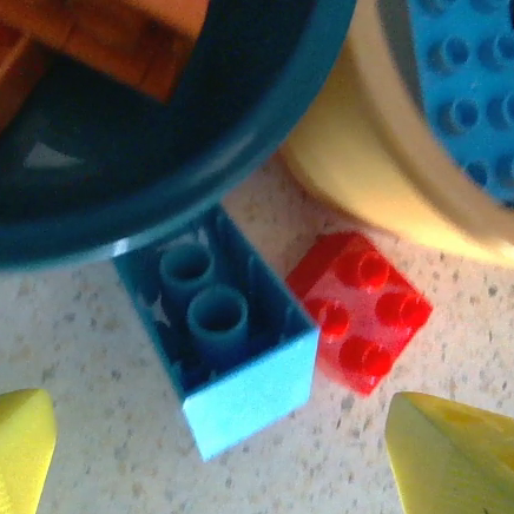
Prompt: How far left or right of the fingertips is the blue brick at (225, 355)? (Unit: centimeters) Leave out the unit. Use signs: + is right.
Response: 0.1

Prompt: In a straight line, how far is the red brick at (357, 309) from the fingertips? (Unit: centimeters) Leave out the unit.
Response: 4.6

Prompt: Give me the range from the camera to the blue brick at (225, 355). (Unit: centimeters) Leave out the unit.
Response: 9.5

